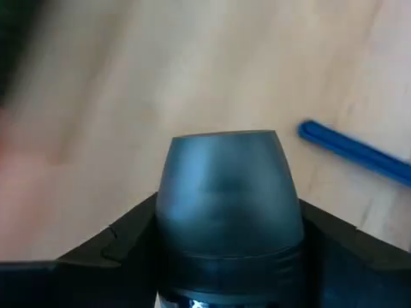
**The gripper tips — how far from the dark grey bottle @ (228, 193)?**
3.9 cm

